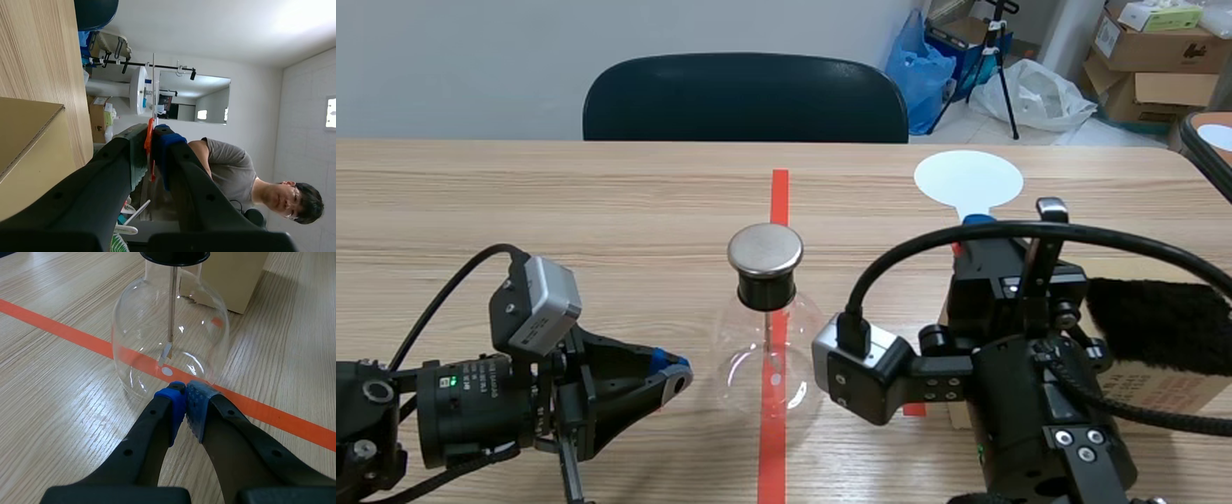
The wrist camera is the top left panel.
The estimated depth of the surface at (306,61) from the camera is 7.1 feet.
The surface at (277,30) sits 5.5 feet from the camera.
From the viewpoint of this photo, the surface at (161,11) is 5.2 feet away.
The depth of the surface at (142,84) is 7.6 feet.
